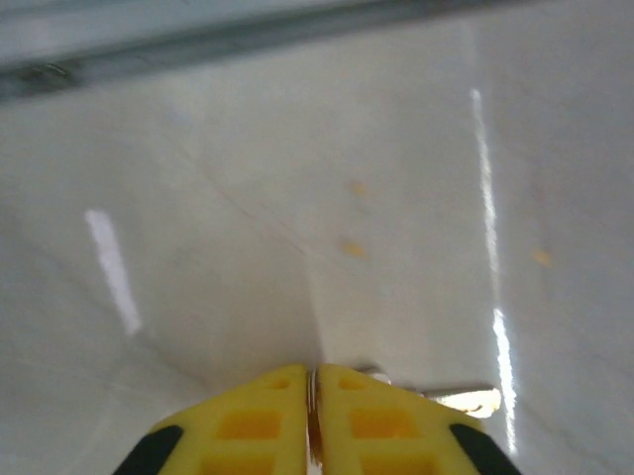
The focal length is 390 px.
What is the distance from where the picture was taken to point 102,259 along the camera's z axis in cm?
8.5

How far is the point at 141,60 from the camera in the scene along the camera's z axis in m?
0.08

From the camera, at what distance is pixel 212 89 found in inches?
3.16

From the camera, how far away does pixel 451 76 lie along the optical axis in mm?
85

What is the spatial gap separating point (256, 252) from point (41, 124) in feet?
0.17

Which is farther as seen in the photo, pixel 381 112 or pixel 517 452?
pixel 517 452

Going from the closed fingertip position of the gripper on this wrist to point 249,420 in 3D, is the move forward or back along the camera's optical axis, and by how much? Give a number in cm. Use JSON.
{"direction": "back", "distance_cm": 2.1}

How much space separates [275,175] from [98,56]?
0.04 meters

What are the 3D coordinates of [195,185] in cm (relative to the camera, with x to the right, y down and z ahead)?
(-2.5, -1.1, 8.4)

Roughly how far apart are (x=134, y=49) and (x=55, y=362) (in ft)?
0.24

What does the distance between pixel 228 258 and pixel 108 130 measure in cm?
3.6

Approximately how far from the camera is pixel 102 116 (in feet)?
0.26

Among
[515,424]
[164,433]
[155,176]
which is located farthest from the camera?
[515,424]

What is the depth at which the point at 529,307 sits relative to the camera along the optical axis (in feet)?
0.33

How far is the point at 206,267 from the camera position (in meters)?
0.09

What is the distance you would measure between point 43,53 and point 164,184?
0.04m

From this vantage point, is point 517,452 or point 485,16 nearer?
point 485,16

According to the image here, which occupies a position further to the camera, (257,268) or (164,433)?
(257,268)

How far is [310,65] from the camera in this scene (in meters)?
0.08

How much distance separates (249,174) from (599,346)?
10.3cm

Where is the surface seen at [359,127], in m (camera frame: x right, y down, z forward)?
(0.010, -0.024, 0.085)

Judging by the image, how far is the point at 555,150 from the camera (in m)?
0.09

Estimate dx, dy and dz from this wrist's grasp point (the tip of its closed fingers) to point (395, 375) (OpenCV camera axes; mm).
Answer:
(21, 0, 6)

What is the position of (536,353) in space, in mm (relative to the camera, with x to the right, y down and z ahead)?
(60, 31, 103)

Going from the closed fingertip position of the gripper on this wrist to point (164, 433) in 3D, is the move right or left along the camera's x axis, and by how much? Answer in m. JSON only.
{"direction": "left", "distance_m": 0.024}

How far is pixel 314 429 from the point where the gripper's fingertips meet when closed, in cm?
1.0

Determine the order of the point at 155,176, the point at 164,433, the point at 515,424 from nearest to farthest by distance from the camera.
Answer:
1. the point at 164,433
2. the point at 155,176
3. the point at 515,424
